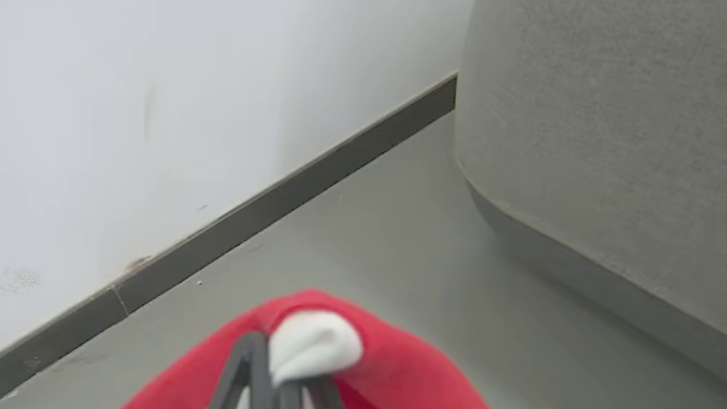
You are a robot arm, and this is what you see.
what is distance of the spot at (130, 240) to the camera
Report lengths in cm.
60.3 centimeters, roughly.
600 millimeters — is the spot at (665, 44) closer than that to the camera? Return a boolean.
True
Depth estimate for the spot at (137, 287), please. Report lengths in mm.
The spot at (137, 287) sits about 628 millimeters away.
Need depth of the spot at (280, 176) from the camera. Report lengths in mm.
Somewhere near 716 millimeters.
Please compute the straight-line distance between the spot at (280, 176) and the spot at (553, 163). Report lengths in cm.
My estimate is 34.8 centimeters.
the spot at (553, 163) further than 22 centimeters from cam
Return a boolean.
True
